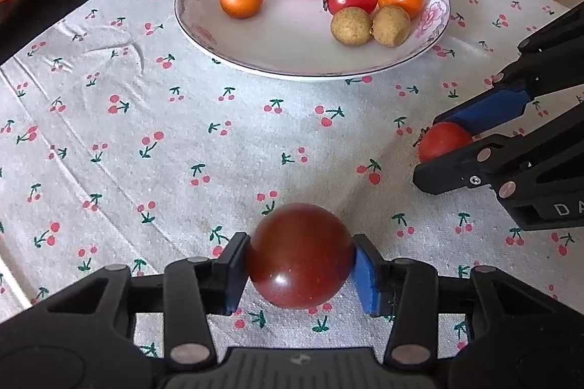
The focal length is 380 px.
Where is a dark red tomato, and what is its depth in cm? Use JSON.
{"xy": [299, 255], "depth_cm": 12.5}
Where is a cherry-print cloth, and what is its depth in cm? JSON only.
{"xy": [95, 158], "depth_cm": 19.4}
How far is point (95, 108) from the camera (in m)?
0.213
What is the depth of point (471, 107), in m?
0.174
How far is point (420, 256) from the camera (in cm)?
16.7
